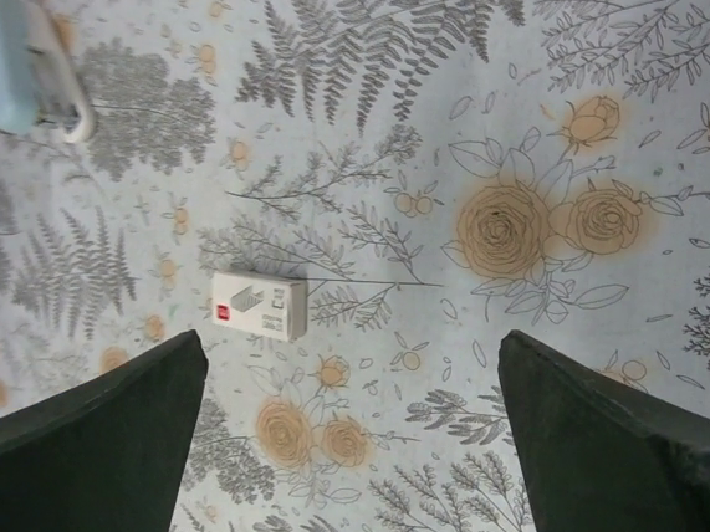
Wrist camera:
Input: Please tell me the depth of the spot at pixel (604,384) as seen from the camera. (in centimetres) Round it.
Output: 10cm
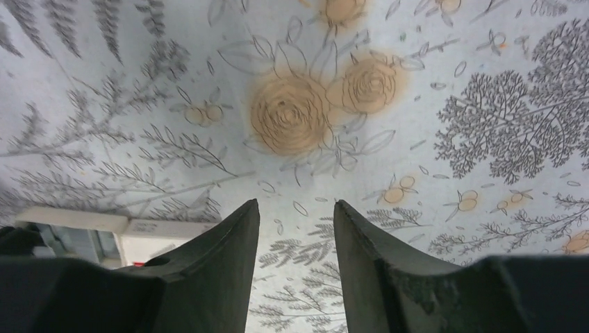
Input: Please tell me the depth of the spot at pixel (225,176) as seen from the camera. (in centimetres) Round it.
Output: 17cm
